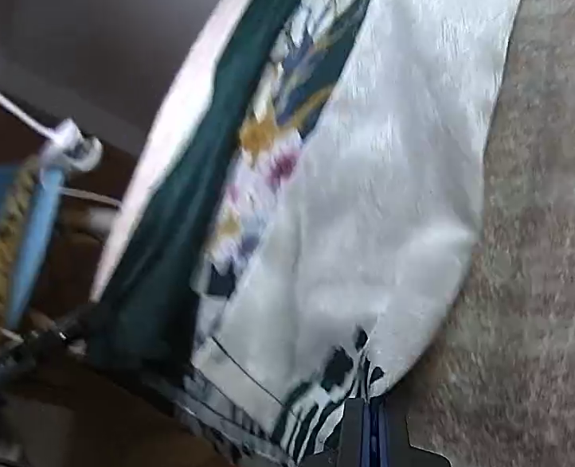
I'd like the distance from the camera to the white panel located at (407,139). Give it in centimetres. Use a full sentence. In camera coordinates, the white panel located at (407,139) has a depth of 17.3 centimetres.
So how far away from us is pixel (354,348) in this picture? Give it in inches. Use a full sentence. In this image, the depth of pixel (354,348) is roughly 6.0 inches.
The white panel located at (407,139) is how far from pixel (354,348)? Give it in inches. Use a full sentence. The estimated distance from the white panel located at (407,139) to pixel (354,348) is 3.1 inches.
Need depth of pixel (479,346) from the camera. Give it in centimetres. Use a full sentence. Pixel (479,346) appears at a camera distance of 13.3 centimetres.
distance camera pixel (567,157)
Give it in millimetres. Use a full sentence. Relative to the camera, pixel (567,157) sits at a depth of 130 millimetres.
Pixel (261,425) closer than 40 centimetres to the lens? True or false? true
